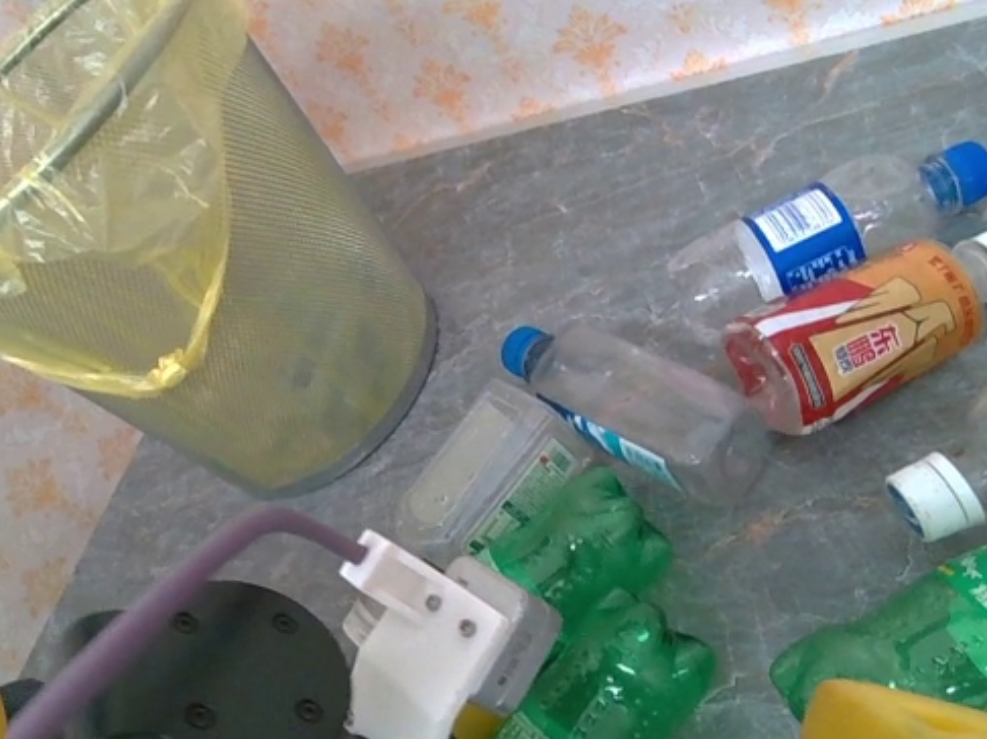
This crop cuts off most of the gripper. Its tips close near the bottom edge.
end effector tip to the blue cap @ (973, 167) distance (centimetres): 42.9
